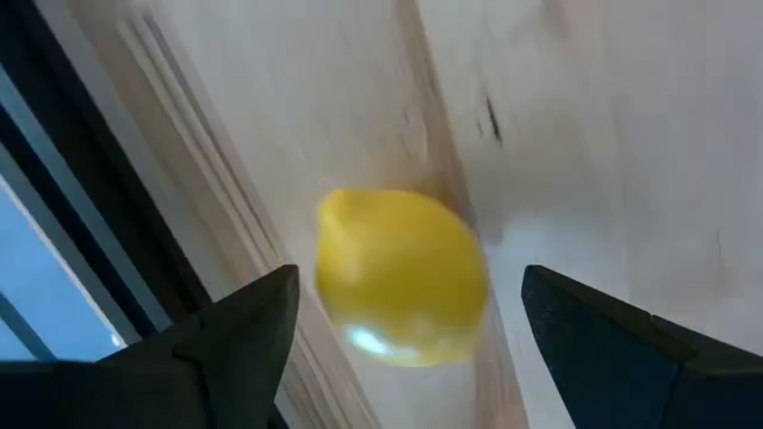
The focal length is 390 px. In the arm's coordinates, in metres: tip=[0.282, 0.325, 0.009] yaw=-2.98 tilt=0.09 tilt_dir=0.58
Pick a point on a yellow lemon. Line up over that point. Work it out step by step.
Yellow lemon: at (399, 274)
Going straight down, the gripper lands at: (420, 285)
Error right in the picture ≈ -0.006 m
Error up in the picture ≈ 0.009 m
Picture right, in the arm's axes = (cos(yaw), sin(yaw)) = (cos(-2.98), sin(-2.98)) = (-0.987, -0.161)
Picture up, in the arm's axes = (-sin(yaw), cos(yaw)) = (0.161, -0.987)
Move = error right × picture right + error up × picture up = -0.006 × (-0.987, -0.161) + 0.009 × (0.161, -0.987) = (0.007, -0.008) m
New position = tip + move = (0.282, 0.325) + (0.007, -0.008) = (0.289, 0.317) m
Length of the move = √(0.007² + (-0.008)²) = 0.011 m
Already lined up (within 0.02 m)? 0.011 < 0.02, so yes
